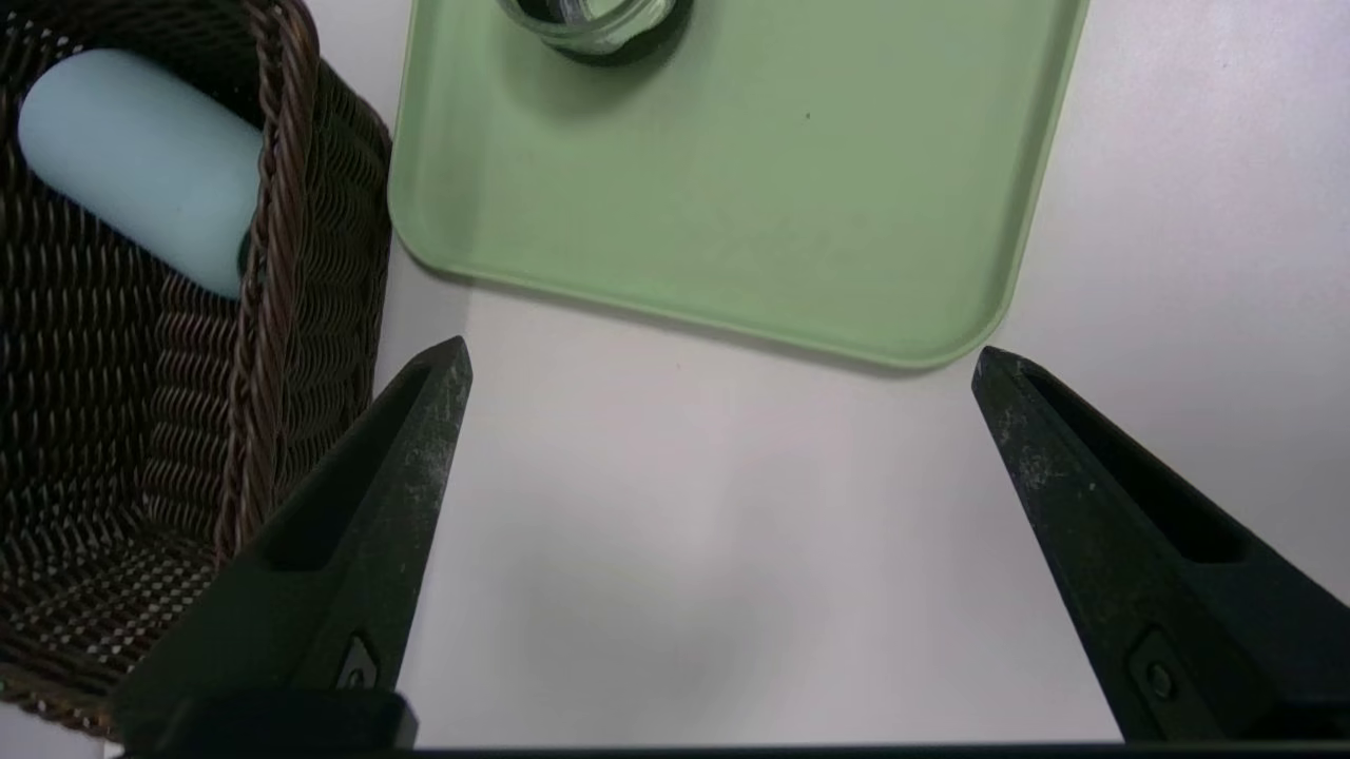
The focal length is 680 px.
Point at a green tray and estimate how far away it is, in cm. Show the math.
Pixel: (771, 188)
Endpoints: (389, 183), (1038, 183)
Apparent span = 1038 − 389 = 649 px
Physical span ≈ 26.9 cm
Distance = focal length × physical span ÷ apparent span = 680 × 26.9 ÷ 649 = 28.2 cm
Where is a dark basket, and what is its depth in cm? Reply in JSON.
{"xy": [185, 393], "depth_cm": 35.9}
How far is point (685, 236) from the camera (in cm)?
28.4
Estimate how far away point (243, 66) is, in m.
0.290
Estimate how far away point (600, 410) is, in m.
0.304
